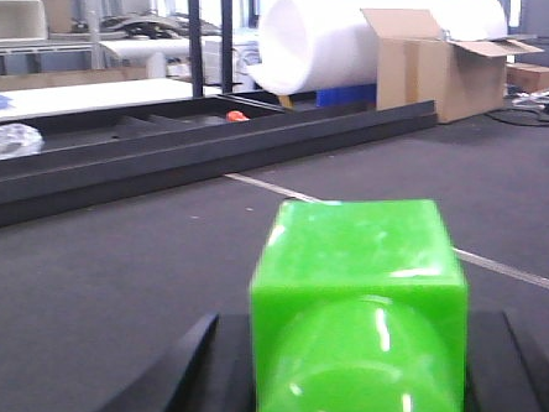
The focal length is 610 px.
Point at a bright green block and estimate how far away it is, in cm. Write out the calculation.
Position in the image: (359, 291)
Opposite edges: (255, 351), (464, 351)
Apparent size = 464 - 255 = 209 px
Actual size ≈ 3.0 cm
Distance from the camera = focal length * actual size / apparent size = 610 * 3.0 / 209 = 8.8 cm
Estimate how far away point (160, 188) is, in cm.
117.6
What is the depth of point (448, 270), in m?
0.093
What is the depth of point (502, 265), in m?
0.829
